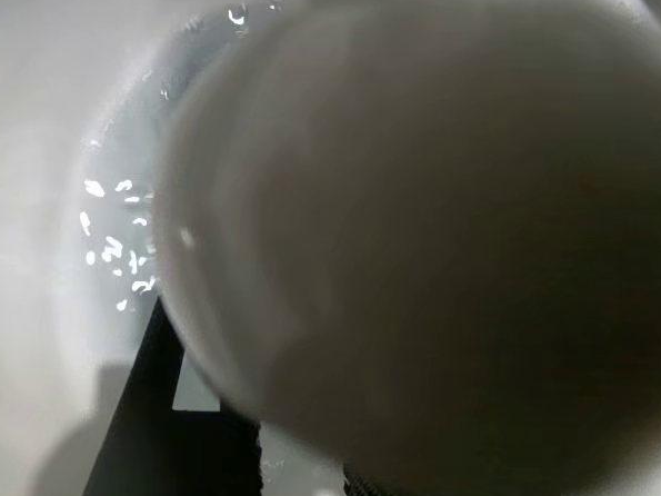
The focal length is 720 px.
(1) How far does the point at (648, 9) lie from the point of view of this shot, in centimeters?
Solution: 24.2 cm
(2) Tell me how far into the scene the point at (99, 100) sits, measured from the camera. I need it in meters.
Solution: 0.277 m
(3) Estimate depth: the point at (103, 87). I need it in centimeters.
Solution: 27.7 cm
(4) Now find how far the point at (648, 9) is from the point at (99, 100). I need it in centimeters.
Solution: 19.6 cm
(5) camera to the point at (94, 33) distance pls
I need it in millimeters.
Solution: 260 mm
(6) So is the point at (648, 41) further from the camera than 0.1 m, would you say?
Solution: Yes
